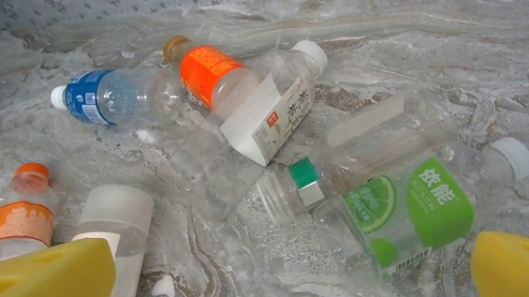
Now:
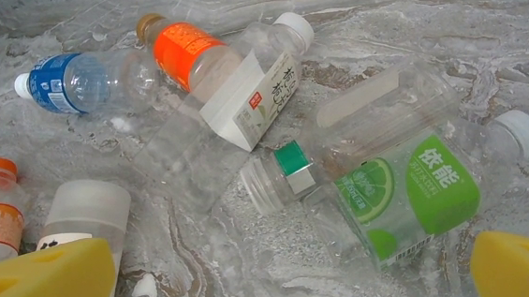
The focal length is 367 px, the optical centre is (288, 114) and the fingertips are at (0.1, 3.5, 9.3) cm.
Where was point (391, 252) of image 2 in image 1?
[392, 261]
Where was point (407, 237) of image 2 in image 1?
[406, 248]
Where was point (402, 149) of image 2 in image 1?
[404, 168]
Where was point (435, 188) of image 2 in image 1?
[433, 205]
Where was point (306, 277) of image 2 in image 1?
[313, 284]
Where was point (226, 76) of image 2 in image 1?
[245, 96]
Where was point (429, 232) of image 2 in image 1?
[427, 245]
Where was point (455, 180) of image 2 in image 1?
[451, 198]
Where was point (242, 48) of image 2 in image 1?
[261, 70]
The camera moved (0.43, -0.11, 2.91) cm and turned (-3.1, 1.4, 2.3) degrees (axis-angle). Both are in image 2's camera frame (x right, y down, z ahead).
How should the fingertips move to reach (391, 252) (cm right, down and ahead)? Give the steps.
Match in image 1: (392, 261)
Lens distortion: small
Without the rotation = (392, 261) rotated by (3.1, -1.4, -2.3) degrees = (386, 234)
Disparity in y = 234 - 252 = -18 px
Pixels from centre = 234 - 114 = 120 px
Depth = (focal length * move down - pixels from centre * move ahead) / disparity = (367 * (-0.11) - 120 * 2.91) / (-18) = (-40.37 - 349.2) / (-18) = -389.57 / (-18) = 21.6 cm
Right of the camera = (x - centre x) * depth / focal length = (391 - 288) * 21.6 / 367 = 6.1 cm
Down from the camera = (y - centre y) * depth / focal length = (252 - 114) * 21.6 / 367 = 8.1 cm
Offset = (right, down, depth) - fingertips = (6.1, 8.1, 21.6) - (0.1, 3.5, 9.3) = (6.0, 4.6, 12.3) cm
Between the fingers? no
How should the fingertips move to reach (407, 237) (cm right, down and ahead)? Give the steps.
Match in image 1: (406, 248)
Lens distortion: small
Without the rotation = (406, 248) rotated by (3.1, -1.4, -2.3) degrees = (399, 220)
Disparity in y = 220 - 237 = -17 px
Pixels from centre = 220 - 114 = 106 px
Depth = (focal length * move down - pixels from centre * move ahead) / disparity = (367 * (-0.11) - 106 * 2.91) / (-17) = (-40.37 - 308.46) / (-17) = -348.83 / (-17) = 20.5 cm
Right of the camera = (x - centre x) * depth / focal length = (407 - 288) * 20.5 / 367 = 6.6 cm
Down from the camera = (y - centre y) * depth / focal length = (237 - 114) * 20.5 / 367 = 6.9 cm
Offset = (right, down, depth) - fingertips = (6.6, 6.9, 20.5) - (0.1, 3.5, 9.3) = (6.5, 3.4, 11.2) cm
Between the fingers? no
